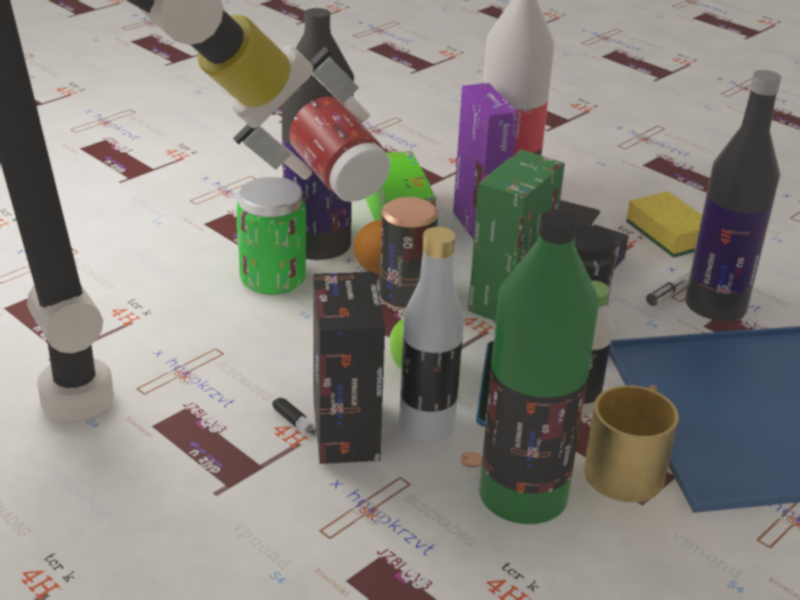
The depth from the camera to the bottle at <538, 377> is one hundred four centimetres.
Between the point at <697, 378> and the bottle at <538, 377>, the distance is thirty-six centimetres.
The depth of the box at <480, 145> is one hundred fifty centimetres.
